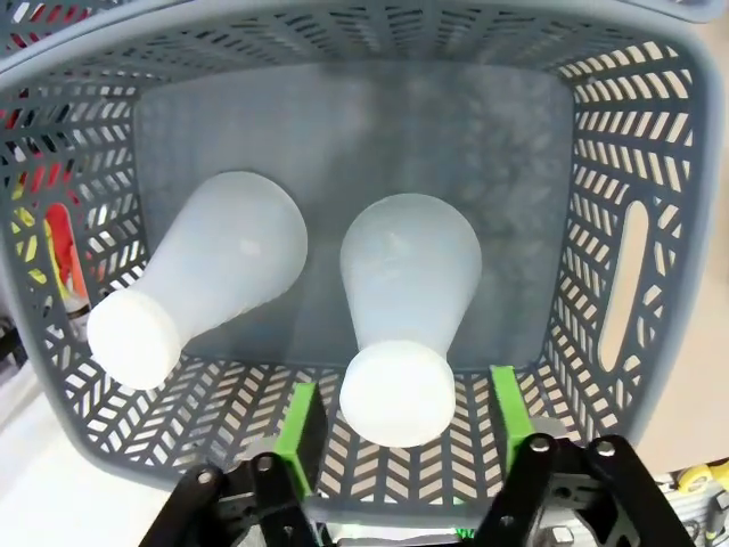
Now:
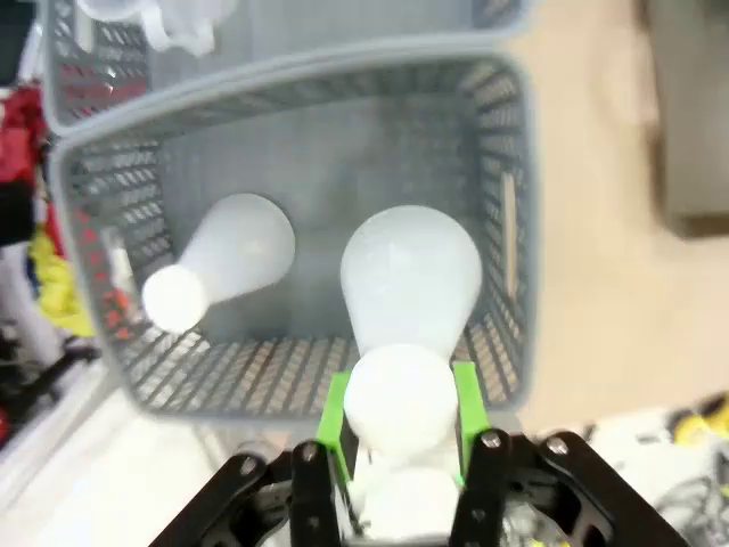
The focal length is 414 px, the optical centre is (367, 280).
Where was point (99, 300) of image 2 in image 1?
[31, 310]
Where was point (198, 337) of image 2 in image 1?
hidden
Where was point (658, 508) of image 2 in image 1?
hidden
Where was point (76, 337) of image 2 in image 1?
hidden
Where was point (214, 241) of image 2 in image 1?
[198, 243]
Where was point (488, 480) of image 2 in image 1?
on the gripper
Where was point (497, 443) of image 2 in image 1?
on the gripper
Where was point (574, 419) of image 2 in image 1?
hidden
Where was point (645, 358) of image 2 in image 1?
[687, 416]
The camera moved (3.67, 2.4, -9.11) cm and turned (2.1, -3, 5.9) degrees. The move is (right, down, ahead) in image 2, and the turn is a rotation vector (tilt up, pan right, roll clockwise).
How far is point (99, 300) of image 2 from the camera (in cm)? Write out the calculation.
Match in image 1: (31, 310)
Lens distortion: too large to triangulate
Depth ≈ 26.7 cm
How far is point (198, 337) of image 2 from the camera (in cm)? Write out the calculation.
Match in image 1: hidden, so can't triangulate
Depth ≈ 39.2 cm
